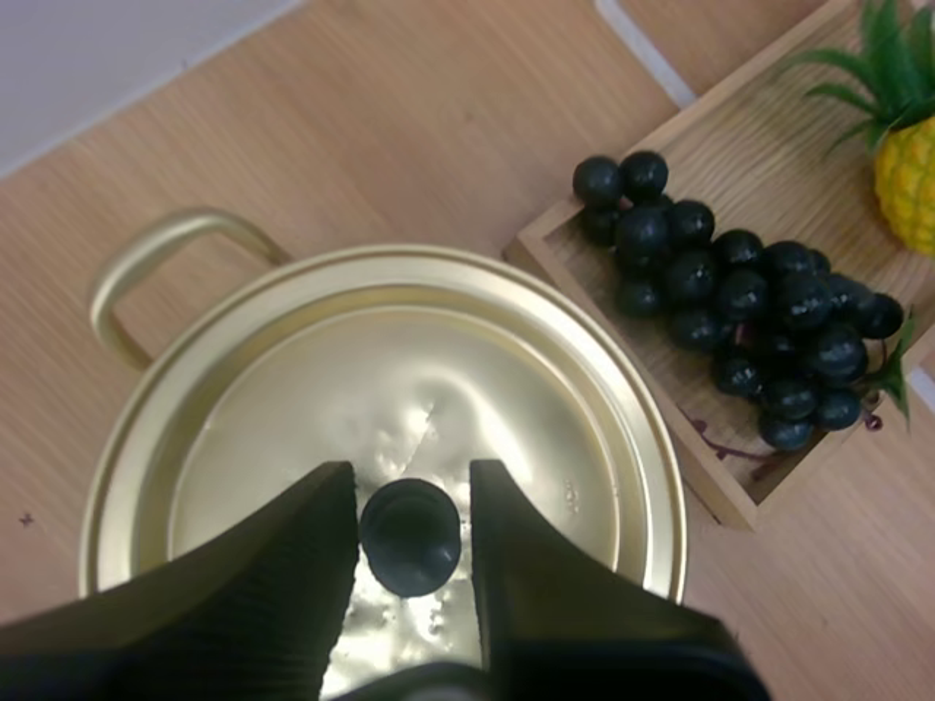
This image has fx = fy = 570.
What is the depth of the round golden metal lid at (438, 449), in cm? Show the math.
Physical span ≈ 16.5 cm
Endpoints: (84, 530), (651, 401)
Span in pixels = √((651 − 84)² + (530 − 401)²) = 581 px
Distance = focal length × physical span ÷ span in pixels = 570 × 16.5 ÷ 581 = 16.2 cm
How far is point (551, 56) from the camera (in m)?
0.280
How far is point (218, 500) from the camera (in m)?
0.161
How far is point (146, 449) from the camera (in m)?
0.155
